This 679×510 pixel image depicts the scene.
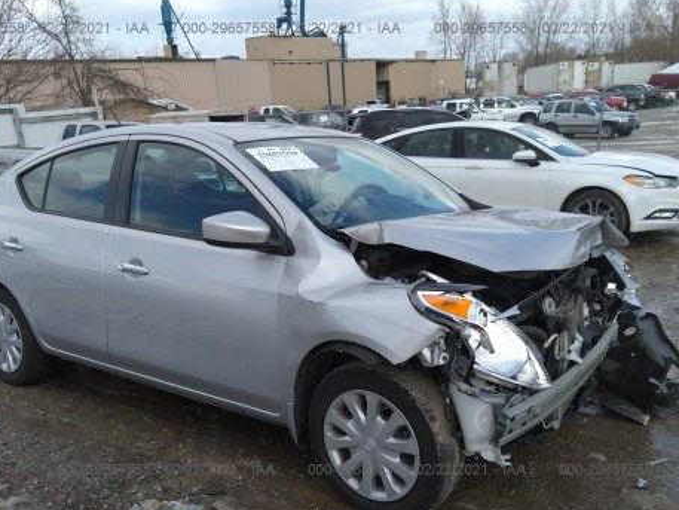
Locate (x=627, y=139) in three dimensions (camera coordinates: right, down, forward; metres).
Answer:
(11.79, -4.73, 29.42)

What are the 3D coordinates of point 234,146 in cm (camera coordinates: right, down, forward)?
(-56, -58, 369)

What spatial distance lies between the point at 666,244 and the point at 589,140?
2349 cm

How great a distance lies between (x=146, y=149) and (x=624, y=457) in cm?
310

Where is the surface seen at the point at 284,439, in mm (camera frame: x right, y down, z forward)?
(-315, 1054, 3899)

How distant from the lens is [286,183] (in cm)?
353

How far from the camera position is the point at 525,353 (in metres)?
2.98

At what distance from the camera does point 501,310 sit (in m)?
3.38

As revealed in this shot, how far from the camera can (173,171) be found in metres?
3.83

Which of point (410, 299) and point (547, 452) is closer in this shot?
point (410, 299)

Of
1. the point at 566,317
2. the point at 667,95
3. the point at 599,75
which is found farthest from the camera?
the point at 599,75

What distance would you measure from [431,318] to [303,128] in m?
2.03

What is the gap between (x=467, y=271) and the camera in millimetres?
3430

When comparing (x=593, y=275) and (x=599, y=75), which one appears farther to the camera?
(x=599, y=75)

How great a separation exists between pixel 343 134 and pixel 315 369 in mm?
1855

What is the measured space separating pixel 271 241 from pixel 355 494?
124 centimetres

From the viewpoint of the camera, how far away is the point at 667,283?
6967 millimetres

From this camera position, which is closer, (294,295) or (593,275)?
(294,295)

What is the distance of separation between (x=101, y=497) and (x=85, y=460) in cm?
45

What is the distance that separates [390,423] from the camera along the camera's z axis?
296 cm

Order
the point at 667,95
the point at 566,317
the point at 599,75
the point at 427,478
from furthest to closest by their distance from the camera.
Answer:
the point at 599,75, the point at 667,95, the point at 566,317, the point at 427,478

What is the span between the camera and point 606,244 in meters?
3.83

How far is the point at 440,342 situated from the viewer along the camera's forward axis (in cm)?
289
